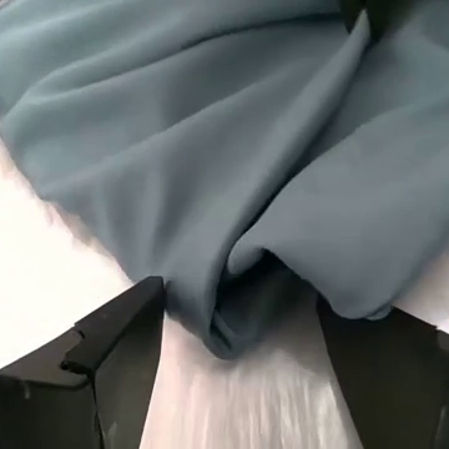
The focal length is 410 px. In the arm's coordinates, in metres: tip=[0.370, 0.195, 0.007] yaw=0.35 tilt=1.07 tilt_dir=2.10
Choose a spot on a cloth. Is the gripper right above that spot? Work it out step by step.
Cloth: pixel (232, 318)
Where the gripper would land: (246, 303)
Gap right in the image ≈ -0.005 m
Gap up in the image ≈ -0.004 m
Image right, in the arm's axes = (cos(yaw), sin(yaw)) = (cos(0.35), sin(0.35)) = (0.939, 0.343)
Image up, in the arm's axes = (-sin(yaw), cos(yaw)) = (-0.343, 0.939)
Move = gap right * image right + gap up * image up = -0.005 * (0.939, 0.343) + (-0.004) * (-0.343, 0.939) = (-0.003, -0.005) m
Target = tip + move = (0.370, 0.195) + (-0.003, -0.005) = (0.367, 0.190) m
Distance to move = sqrt((-0.003)^2 + (-0.005)^2) = 0.006 m
Lined up (within 0.02 m)? 0.006 < 0.02, so yes
